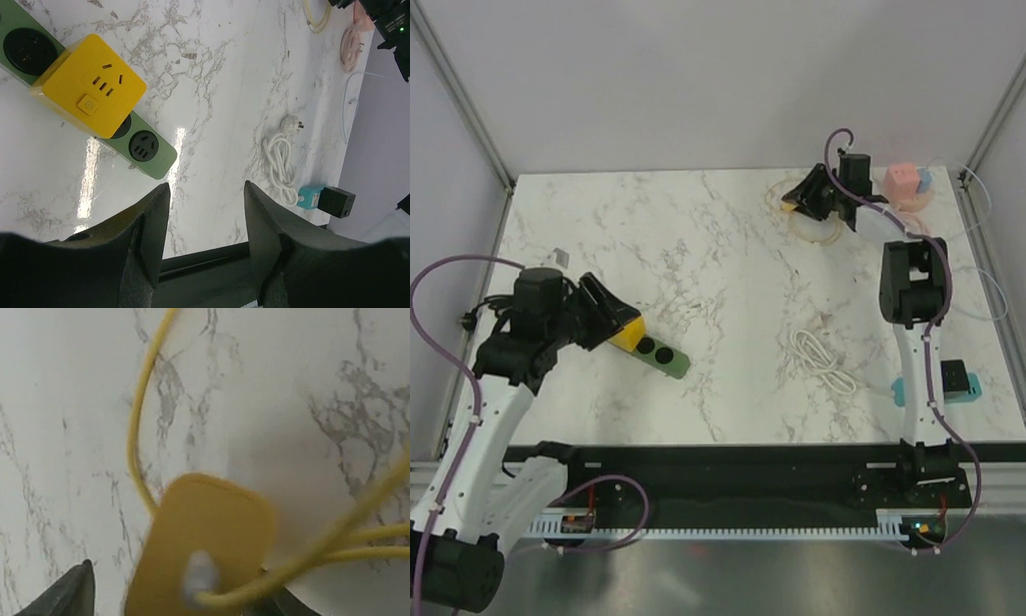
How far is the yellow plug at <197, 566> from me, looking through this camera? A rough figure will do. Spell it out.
Thirteen centimetres.
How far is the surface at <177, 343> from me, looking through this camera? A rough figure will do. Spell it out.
Nineteen centimetres.
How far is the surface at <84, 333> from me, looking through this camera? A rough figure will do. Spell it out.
Twenty-three centimetres.
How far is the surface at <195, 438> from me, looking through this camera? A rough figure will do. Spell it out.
Eighteen centimetres.
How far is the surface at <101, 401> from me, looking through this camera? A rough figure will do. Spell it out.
Twenty-two centimetres.
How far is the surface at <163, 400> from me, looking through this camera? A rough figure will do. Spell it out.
Nineteen centimetres.
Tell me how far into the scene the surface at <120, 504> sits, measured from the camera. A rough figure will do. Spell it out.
Twenty-one centimetres.
